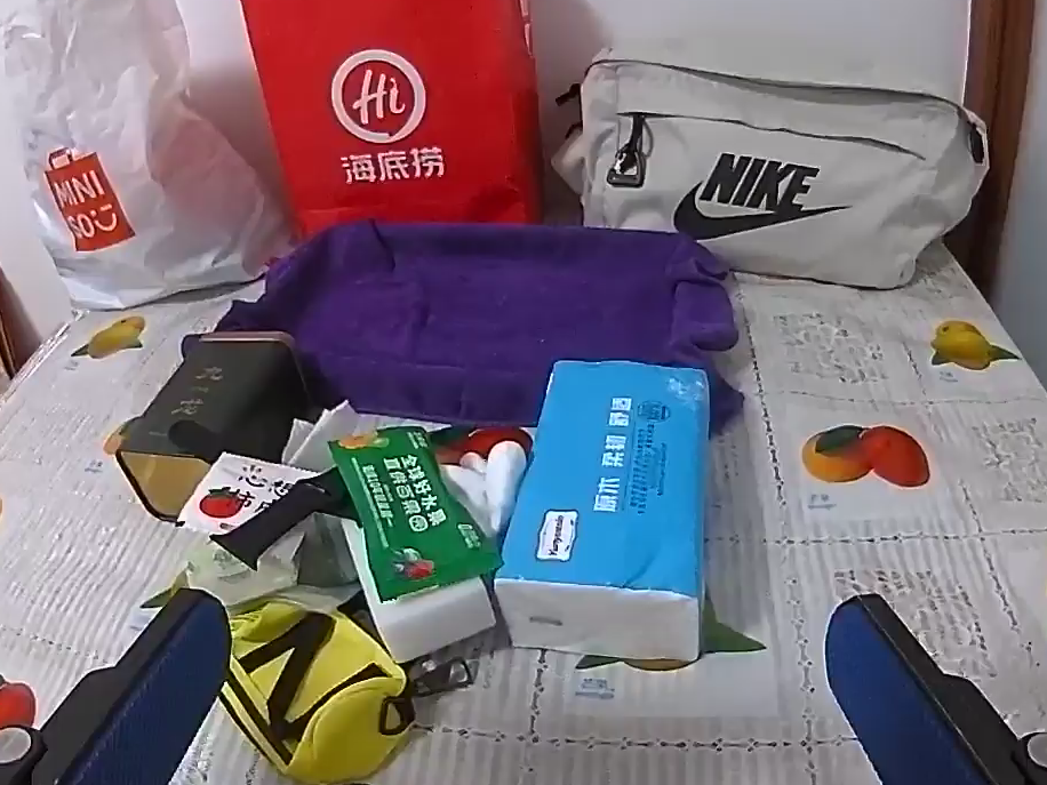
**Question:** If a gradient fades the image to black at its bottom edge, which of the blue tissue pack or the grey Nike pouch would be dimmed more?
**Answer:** the blue tissue pack

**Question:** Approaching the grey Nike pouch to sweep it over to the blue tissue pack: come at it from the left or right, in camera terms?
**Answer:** right

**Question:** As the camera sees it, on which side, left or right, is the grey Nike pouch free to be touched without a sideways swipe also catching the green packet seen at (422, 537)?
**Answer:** right

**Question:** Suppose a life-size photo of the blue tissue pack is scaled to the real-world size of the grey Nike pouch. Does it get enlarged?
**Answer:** yes

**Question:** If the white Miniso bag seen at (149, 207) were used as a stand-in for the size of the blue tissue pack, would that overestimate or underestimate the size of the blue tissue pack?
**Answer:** overestimate

